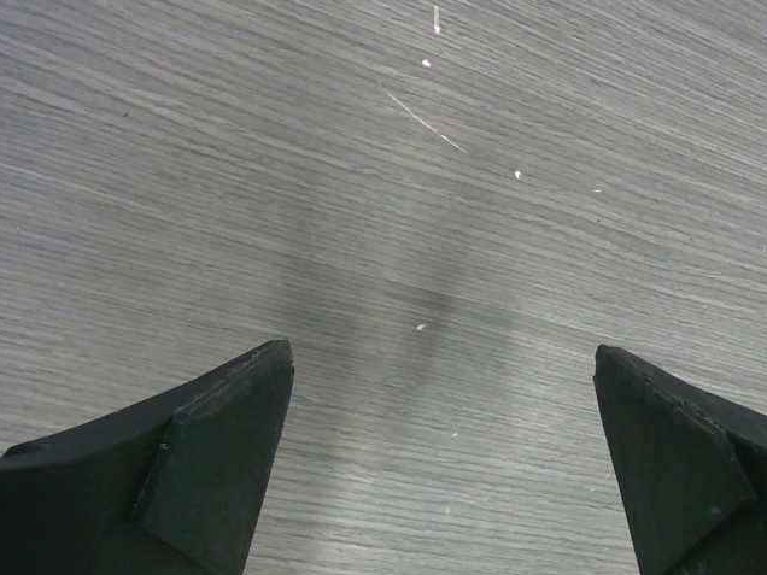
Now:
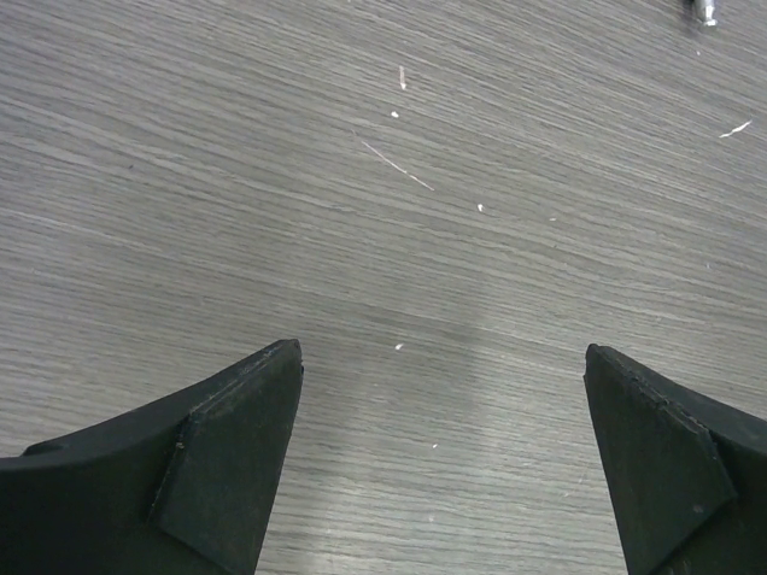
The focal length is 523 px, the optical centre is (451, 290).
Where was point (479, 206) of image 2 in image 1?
[516, 173]
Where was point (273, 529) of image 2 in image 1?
[280, 516]
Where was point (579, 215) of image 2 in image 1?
[627, 187]
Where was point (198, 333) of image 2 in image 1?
[201, 305]
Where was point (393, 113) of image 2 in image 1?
[425, 62]
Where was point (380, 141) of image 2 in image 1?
[408, 94]
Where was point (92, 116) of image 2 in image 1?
[80, 53]
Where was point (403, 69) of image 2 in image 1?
[438, 9]
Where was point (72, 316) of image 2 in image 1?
[63, 282]
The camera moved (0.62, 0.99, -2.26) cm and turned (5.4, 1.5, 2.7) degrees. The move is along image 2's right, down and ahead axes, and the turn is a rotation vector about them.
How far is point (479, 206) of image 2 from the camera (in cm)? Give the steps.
In image 1: (516, 173)
Lens distortion: small
Corrected for the turn = (516, 173) rotated by (-5.4, -1.5, -2.7) degrees = (497, 222)
Parallax in x = 497 - 479 = 18 px
Pixels from centre = 497 - 451 = 46 px
Depth = (focal length × move right - pixels from centre × move ahead) / parallax = (523 × 0.62 - 46 × (-2.26)) / 18 = (324.26 - (-103.96)) / 18 = 428.22 / 18 = 23.8 cm
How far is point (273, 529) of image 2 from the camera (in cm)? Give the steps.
In image 1: (280, 516)
Lens distortion: small
Corrected for the turn = (280, 516) rotated by (-5.4, -1.5, -2.7) degrees = (269, 588)
Parallax in y = 588 - 529 = 59 px
Pixels from centre = 588 - 290 = 298 px
Depth = (focal length × move down - pixels from centre × move ahead) / parallax = (523 × 0.99 - 298 × (-2.26)) / 59 = (517.77 - (-673.48)) / 59 = 1191.25 / 59 = 20.2 cm
